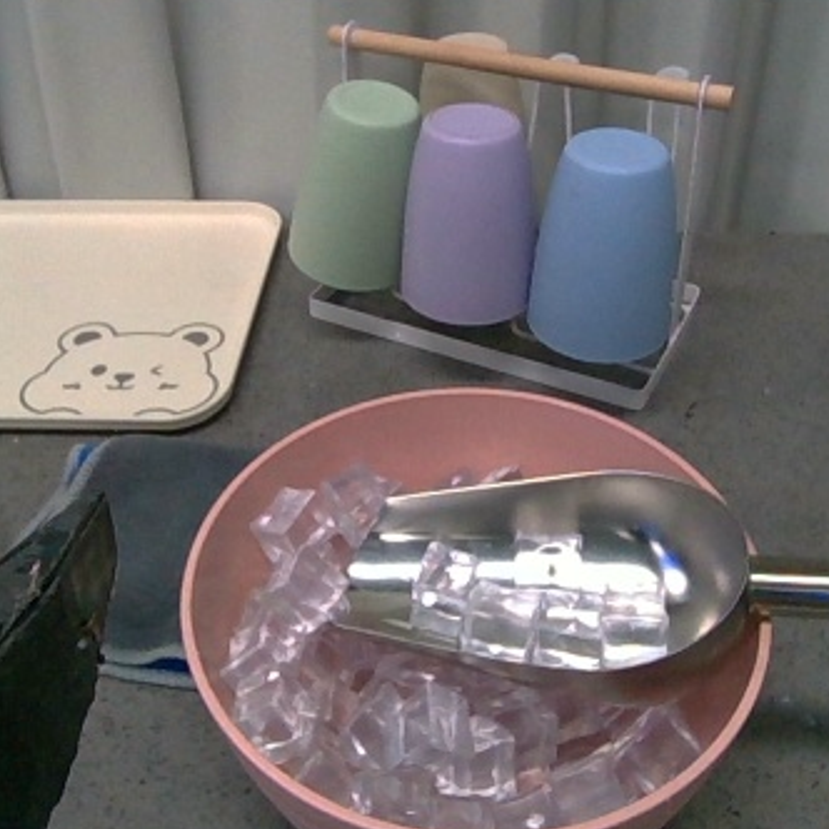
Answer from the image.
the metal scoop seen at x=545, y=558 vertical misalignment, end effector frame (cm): down 19.2
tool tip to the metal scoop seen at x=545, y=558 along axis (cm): 18.7
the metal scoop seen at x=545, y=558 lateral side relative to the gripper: right
